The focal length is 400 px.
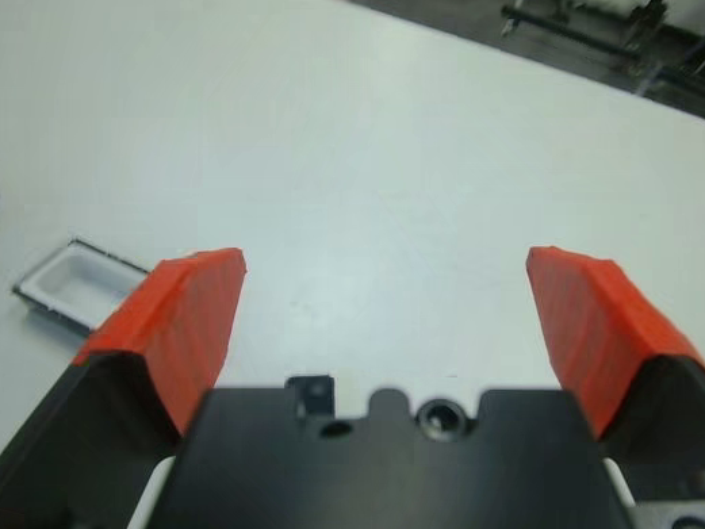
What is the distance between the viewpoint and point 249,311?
27.0 centimetres

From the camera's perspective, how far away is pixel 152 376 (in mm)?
75

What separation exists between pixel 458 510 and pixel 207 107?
0.450 m

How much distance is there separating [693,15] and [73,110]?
333.8cm

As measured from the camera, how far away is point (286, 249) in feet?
1.007

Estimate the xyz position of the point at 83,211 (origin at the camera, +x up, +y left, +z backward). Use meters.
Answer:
(0.039, 0.201, -0.321)

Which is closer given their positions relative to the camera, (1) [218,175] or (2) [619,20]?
(1) [218,175]

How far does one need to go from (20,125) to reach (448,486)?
0.484 m

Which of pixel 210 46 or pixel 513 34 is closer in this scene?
pixel 210 46

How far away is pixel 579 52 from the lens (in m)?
2.372

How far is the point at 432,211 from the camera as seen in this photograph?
1.127ft

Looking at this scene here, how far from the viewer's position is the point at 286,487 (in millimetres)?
47

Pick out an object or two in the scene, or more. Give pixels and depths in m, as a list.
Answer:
- box (77, 284): 0.273 m

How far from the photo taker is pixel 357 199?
1.145 feet

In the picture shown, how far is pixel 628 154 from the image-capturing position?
1.377 feet

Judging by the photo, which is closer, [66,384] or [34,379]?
[66,384]

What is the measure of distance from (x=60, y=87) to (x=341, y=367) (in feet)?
1.358

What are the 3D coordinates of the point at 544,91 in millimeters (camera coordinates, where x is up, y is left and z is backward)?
(214, -238, -499)
